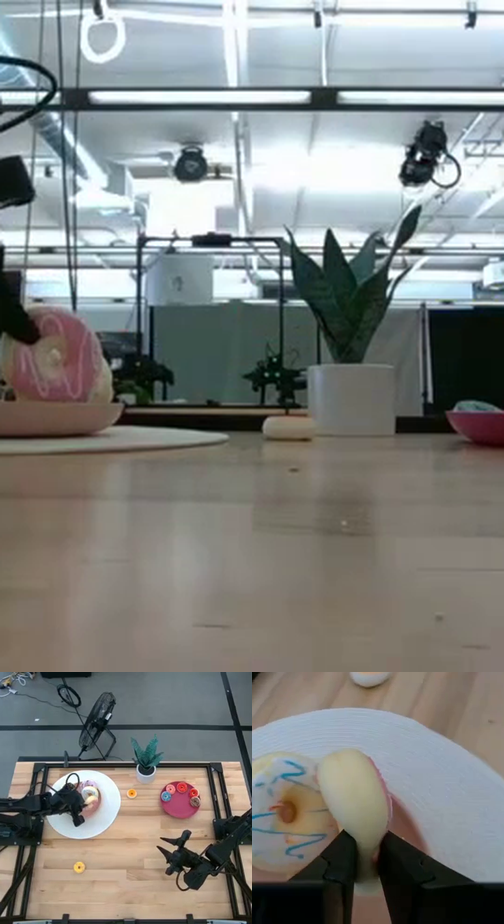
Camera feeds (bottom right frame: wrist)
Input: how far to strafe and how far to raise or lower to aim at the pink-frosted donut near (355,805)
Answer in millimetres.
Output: Left by 6 mm, up by 23 mm.
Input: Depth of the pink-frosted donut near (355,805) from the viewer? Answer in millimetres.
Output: 90 mm.
